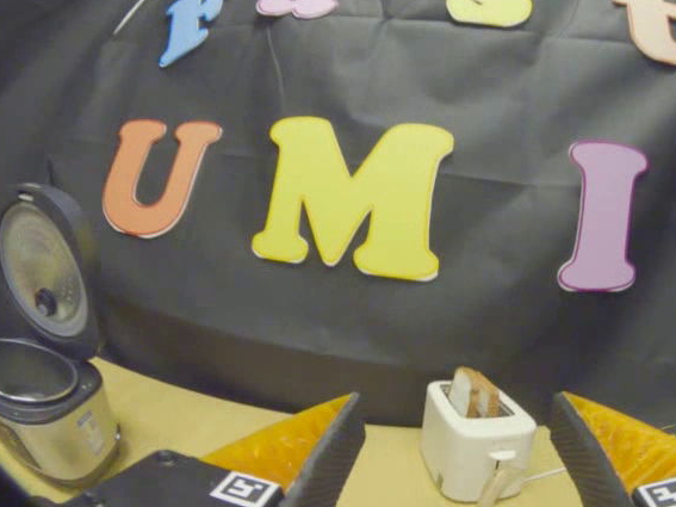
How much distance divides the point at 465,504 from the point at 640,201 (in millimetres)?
622

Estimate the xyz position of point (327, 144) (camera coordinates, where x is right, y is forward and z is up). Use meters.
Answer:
(-0.028, 0.707, 0.226)

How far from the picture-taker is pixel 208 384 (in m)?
0.74

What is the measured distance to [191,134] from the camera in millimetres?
805

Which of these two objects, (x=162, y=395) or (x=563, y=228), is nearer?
(x=563, y=228)

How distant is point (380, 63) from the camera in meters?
0.70

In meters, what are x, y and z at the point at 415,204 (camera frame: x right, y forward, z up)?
(0.129, 0.648, 0.095)

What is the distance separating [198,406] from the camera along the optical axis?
0.70 m

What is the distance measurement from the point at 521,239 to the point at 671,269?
11.62 inches

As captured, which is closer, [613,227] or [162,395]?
[613,227]

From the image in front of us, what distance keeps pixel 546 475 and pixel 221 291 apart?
26.58 inches

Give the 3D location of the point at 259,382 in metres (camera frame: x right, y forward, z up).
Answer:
(-0.165, 0.712, -0.273)

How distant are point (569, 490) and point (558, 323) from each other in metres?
0.33

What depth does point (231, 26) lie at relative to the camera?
828 millimetres

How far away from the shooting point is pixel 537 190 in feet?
1.90

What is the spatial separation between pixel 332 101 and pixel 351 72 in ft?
0.27

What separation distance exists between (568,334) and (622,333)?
4.22 inches

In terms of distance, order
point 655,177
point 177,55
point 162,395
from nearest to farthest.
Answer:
point 655,177 < point 162,395 < point 177,55

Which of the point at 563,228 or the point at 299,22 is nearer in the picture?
the point at 563,228

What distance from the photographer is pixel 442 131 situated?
2.108 feet

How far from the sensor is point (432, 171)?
64.3cm

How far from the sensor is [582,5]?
0.57 m

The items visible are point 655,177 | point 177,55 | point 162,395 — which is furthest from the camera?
point 177,55
